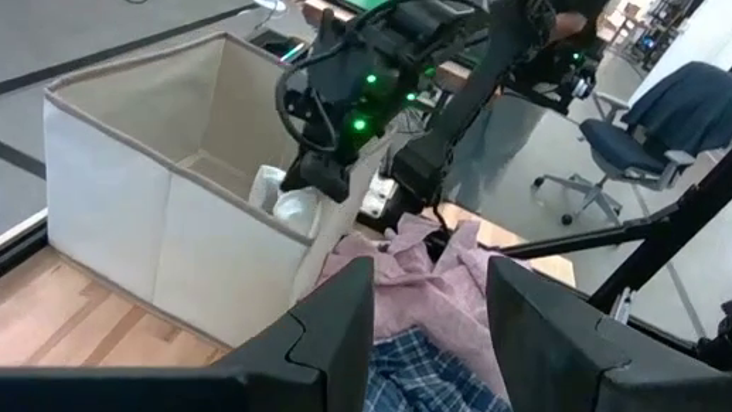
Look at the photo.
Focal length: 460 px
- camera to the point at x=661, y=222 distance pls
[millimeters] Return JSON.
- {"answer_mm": 637}
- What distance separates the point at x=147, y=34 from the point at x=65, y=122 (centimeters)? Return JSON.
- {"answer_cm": 292.8}
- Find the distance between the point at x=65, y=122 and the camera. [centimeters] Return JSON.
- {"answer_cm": 43.7}
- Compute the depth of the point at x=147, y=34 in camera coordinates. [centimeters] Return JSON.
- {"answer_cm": 295.7}
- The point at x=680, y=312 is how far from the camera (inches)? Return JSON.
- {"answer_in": 100.4}
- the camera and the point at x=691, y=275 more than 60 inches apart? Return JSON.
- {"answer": true}
